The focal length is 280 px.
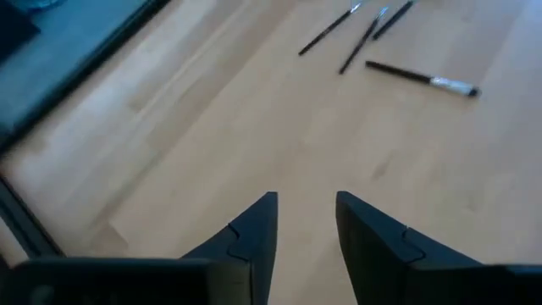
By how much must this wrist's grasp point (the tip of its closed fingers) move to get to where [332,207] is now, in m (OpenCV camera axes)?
(0.051, 0.036, 0.177)

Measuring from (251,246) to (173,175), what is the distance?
0.30m

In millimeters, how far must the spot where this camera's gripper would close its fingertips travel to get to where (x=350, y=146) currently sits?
219

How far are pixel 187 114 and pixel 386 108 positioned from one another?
0.853 ft

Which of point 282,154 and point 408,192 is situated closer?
point 408,192

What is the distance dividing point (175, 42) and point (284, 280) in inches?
15.84

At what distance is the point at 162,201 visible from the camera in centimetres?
32.9

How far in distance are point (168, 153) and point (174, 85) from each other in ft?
0.39

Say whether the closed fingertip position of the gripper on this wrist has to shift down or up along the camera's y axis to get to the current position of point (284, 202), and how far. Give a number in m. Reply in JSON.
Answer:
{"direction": "down", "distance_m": 0.032}

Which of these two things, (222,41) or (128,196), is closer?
(128,196)

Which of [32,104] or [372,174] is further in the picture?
[32,104]

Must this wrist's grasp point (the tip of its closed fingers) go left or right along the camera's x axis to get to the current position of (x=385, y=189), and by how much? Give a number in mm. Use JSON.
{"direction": "right", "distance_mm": 106}

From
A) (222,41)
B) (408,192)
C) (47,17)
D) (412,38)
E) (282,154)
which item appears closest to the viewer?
(408,192)

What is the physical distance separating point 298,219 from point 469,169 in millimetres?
182

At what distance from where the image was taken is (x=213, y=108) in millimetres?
378

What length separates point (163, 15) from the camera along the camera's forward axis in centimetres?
49.6

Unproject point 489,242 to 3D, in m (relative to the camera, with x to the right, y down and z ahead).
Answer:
(0.195, 0.079, 0.246)

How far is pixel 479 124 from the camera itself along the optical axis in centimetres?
29.5

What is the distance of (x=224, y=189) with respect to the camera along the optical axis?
32.0 centimetres

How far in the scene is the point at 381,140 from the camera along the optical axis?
0.31 meters

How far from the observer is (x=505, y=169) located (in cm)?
27.0

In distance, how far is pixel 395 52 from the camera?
0.36 m

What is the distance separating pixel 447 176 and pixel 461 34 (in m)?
0.20

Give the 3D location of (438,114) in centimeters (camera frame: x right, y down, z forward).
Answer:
(18.7, -4.6, 30.9)

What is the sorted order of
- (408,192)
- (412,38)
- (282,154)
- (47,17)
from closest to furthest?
(408,192), (282,154), (412,38), (47,17)

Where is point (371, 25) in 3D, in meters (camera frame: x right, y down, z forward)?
(0.139, -0.184, 0.387)

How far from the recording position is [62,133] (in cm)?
41.3
